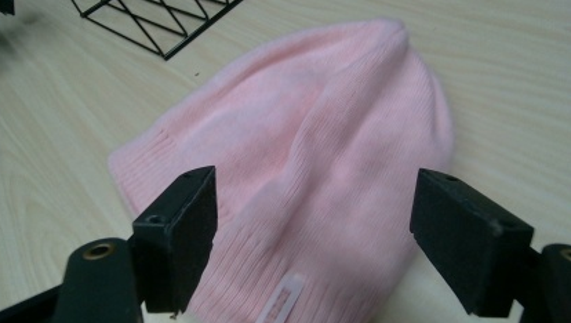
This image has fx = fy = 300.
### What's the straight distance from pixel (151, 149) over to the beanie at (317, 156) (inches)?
Around 4.7 in.

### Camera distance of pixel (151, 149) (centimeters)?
Estimated at 21.0 cm.

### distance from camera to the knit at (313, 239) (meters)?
The camera is 0.155 m from the knit at (313, 239).

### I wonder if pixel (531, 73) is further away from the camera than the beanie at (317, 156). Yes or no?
yes

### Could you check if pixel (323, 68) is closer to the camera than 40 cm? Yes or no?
yes

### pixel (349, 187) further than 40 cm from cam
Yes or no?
no

